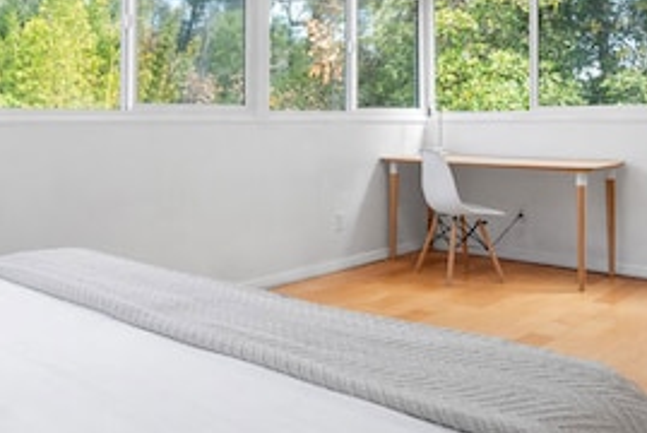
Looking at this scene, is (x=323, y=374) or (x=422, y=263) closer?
(x=323, y=374)

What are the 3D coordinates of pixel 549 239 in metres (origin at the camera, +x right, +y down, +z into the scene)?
(1.61, 0.14, 5.40)

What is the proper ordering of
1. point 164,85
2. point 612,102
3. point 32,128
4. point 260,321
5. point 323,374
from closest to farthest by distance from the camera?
1. point 323,374
2. point 260,321
3. point 32,128
4. point 164,85
5. point 612,102

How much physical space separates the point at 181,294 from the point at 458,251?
4164 mm

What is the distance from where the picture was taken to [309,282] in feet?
15.2

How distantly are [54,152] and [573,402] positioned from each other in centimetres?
264

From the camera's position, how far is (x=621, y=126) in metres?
4.98

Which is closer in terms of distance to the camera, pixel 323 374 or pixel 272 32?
pixel 323 374

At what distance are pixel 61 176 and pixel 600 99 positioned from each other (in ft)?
12.2

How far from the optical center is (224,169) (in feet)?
13.4

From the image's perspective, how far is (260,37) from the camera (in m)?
4.28

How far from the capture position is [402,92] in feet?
18.5

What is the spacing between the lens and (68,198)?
328cm

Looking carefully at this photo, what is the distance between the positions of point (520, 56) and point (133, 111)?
3119 mm

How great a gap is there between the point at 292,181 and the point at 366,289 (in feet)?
2.72

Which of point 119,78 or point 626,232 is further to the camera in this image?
point 626,232

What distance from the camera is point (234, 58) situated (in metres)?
4.19

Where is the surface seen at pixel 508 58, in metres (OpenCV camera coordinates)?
(1.38, -1.22, 5.42)

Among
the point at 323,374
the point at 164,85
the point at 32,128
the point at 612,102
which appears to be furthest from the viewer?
the point at 612,102

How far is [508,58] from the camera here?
542 cm

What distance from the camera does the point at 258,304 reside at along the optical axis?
1.75 meters

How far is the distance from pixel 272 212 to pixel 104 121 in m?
1.37

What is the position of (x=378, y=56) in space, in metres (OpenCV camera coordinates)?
(0.41, -1.25, 5.39)
